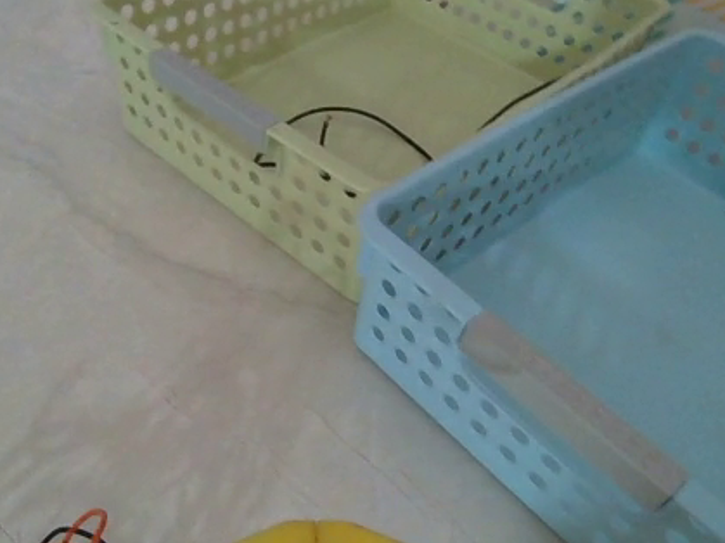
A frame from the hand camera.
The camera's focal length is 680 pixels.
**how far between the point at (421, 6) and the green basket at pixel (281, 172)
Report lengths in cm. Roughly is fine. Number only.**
29

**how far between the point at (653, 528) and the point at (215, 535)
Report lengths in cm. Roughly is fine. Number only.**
15

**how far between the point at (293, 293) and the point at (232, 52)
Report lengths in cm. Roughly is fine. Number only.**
20

